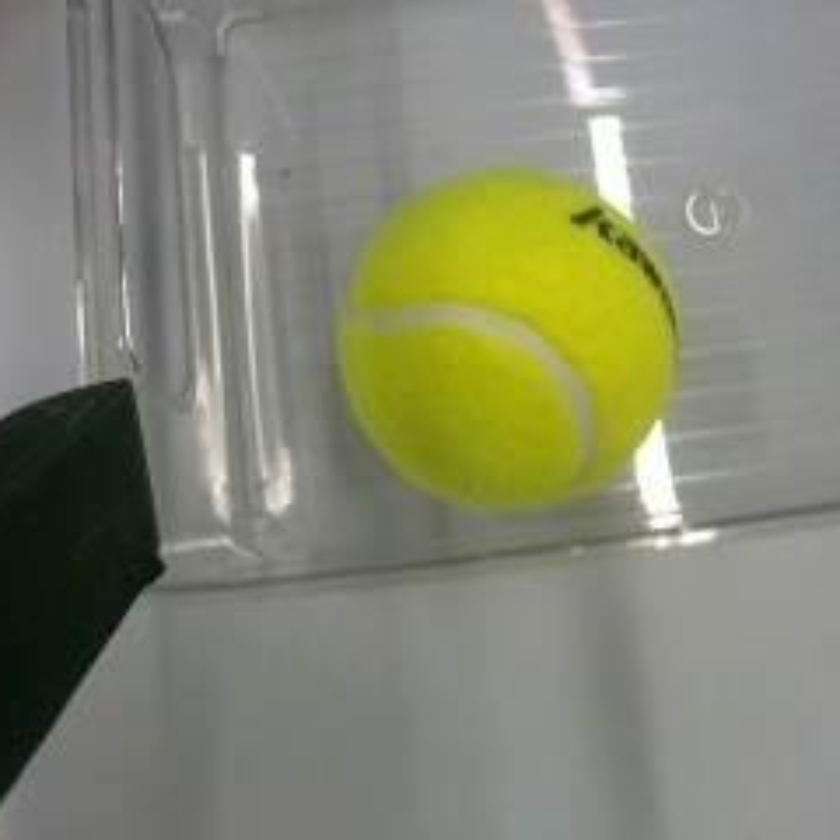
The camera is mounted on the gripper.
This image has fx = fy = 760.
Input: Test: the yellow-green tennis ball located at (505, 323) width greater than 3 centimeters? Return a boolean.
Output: true
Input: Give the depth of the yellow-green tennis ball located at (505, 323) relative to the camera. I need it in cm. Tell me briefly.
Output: Estimated at 12 centimeters.
